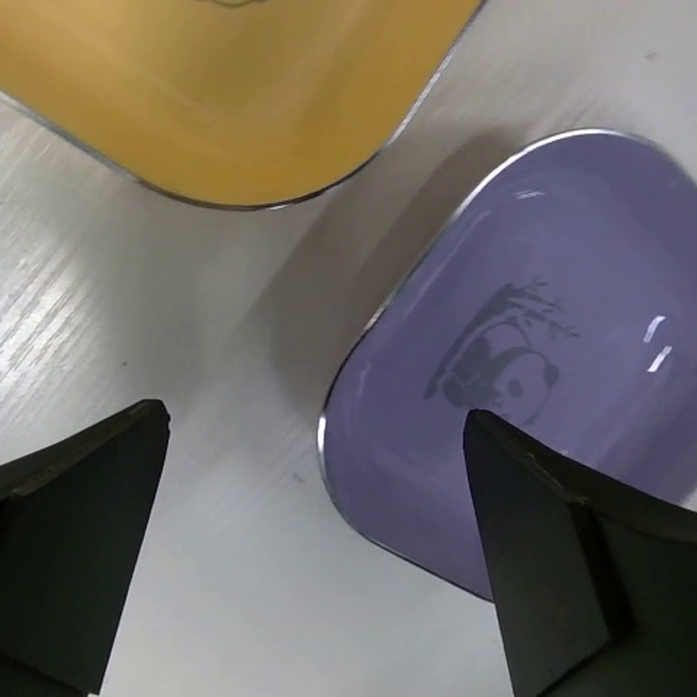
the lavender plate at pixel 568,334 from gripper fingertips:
11.4 centimeters
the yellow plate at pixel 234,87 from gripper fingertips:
9.3 centimeters
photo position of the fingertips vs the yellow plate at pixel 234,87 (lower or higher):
lower
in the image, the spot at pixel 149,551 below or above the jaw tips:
below
